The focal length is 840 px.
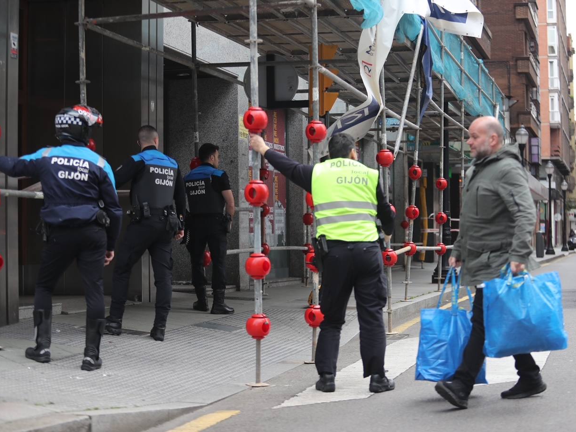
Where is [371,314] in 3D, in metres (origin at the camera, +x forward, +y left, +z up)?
(5.88, -0.58, -0.69)

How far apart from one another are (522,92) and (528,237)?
51.5 meters

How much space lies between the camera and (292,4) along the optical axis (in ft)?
24.1

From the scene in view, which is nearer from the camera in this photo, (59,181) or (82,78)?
(59,181)

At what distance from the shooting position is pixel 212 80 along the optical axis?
505 inches

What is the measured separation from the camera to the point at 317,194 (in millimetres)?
5941

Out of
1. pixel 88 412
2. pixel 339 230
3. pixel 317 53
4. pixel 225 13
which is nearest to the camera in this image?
pixel 88 412

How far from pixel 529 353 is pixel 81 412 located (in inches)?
111

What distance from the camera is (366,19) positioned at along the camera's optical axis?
833cm

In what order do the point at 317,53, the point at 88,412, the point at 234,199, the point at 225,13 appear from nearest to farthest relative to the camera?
the point at 88,412 → the point at 317,53 → the point at 225,13 → the point at 234,199

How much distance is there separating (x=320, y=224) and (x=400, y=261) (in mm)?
15990

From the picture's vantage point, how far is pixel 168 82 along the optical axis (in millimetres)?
12766

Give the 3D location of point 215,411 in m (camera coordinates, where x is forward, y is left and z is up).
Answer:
(5.53, 0.47, -1.28)

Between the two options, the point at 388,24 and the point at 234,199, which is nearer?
the point at 388,24

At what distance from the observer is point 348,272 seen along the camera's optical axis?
585 centimetres

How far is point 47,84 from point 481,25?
5.61 metres

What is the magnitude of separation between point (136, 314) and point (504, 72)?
4845 centimetres

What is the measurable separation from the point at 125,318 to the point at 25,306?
1.02 m

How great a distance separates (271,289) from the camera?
13.4m

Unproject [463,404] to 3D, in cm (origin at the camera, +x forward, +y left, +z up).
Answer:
(521, -108, -116)

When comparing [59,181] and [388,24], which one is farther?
[388,24]

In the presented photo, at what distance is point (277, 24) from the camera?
378 inches

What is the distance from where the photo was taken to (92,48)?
9.91m
